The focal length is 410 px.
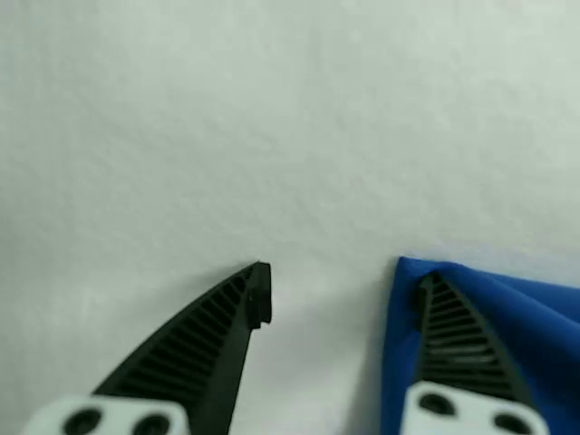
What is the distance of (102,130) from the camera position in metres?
0.131

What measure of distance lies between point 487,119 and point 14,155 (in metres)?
0.151

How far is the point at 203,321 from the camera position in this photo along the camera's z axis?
102 millimetres

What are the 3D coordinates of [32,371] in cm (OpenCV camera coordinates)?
(-9.2, 5.5, 14.7)

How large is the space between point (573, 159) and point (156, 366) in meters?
0.136

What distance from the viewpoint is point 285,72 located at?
0.413ft

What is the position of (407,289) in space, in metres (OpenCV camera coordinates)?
(0.040, 0.025, 0.139)

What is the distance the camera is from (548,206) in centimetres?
13.5

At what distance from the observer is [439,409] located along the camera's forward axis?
0.244ft

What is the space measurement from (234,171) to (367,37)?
5.8 centimetres

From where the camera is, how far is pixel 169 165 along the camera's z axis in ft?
0.438

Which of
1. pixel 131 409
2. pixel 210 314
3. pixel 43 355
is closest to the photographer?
pixel 131 409

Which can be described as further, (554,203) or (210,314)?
(554,203)

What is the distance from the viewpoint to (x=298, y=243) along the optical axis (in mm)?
140

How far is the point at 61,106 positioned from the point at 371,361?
135mm

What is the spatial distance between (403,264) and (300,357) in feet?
0.166

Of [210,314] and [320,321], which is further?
[320,321]

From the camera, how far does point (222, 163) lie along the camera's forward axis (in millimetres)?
133

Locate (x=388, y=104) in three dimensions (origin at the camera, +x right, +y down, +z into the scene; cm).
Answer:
(3.1, -3.5, 12.8)

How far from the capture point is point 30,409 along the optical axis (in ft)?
0.498

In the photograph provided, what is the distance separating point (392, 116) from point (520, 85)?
0.040m

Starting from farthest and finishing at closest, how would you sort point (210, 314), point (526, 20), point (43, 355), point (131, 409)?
point (43, 355) → point (526, 20) → point (210, 314) → point (131, 409)

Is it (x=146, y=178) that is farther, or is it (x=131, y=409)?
(x=146, y=178)
